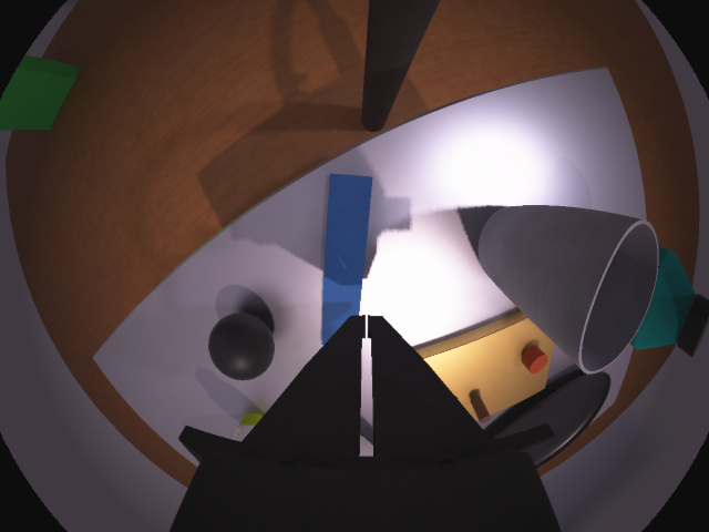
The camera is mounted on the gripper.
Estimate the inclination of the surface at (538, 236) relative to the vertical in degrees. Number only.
2
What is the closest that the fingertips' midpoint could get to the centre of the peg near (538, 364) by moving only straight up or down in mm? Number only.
144
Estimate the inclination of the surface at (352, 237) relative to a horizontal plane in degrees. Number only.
0
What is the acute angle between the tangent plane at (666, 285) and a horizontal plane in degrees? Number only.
55
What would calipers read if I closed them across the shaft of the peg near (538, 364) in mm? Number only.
18
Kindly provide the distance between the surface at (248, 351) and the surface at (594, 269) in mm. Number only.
155
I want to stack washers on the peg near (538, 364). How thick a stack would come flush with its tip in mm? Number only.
14
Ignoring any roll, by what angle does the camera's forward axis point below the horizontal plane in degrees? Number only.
73
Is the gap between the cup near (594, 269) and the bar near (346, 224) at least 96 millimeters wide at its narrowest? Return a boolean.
false
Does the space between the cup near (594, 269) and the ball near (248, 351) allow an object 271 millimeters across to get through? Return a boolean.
false
